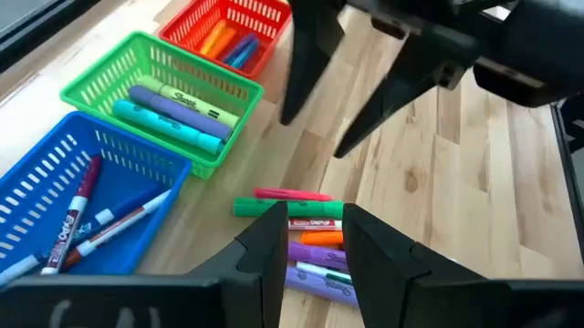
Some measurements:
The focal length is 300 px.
For the jaws to point directly at the red basket at pixel x=258, y=16, the camera frame direction is up.
For the jaws to point directly at the green basket at pixel x=142, y=56, the camera frame direction is up.
Depth-wise, along the approach, the green marker at pixel x=248, y=206 lies in front of the fingers by 17.2 cm.
To line up with the blue basket at pixel x=39, y=183, the gripper must shift left.
The sideways correction needed to align the end effector with the green basket at pixel x=142, y=56 is 17.8 cm left.
Seen from the wrist camera, the red basket at pixel x=258, y=16 is offset from the fingertips by 6.1 cm left.
